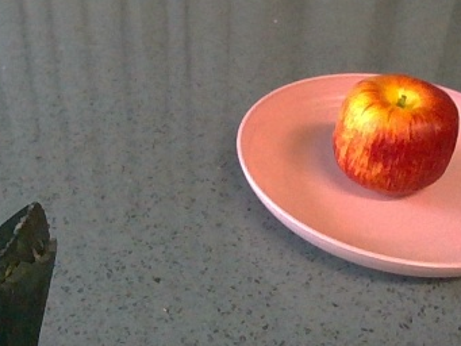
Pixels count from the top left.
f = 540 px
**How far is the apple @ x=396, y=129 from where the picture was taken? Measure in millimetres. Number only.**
294

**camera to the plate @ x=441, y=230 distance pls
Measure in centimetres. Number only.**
30.3

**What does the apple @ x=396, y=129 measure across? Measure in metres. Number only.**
0.067

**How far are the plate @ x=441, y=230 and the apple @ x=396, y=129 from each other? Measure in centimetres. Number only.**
6.5

